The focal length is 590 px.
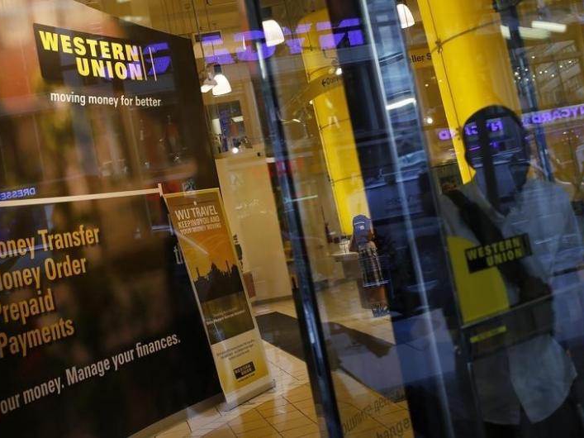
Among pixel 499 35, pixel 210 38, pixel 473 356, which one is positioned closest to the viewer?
pixel 473 356

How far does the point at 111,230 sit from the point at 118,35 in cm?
170

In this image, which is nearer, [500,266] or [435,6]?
[500,266]

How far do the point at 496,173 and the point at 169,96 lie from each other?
3.79m

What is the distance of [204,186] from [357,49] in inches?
138

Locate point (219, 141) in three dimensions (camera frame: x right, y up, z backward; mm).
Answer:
(-1405, 1493, -11316)

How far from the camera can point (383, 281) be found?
148 inches

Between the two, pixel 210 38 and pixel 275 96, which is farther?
pixel 210 38

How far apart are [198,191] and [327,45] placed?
124 inches

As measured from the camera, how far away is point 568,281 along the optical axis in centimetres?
253

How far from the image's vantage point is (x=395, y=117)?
2291mm

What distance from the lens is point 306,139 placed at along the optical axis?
9.03ft

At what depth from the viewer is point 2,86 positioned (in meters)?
3.98

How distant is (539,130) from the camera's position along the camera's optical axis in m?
3.62

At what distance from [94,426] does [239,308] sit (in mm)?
1754

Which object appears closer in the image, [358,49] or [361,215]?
[358,49]

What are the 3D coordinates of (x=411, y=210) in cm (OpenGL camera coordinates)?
(46, 3, -226)

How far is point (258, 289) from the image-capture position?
1155 cm

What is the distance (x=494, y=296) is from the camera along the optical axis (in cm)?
217

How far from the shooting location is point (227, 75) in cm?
1027

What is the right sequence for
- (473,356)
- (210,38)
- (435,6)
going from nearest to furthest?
(473,356)
(435,6)
(210,38)

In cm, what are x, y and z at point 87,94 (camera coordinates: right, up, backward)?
(-163, 99, -464)

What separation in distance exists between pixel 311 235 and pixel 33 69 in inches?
114
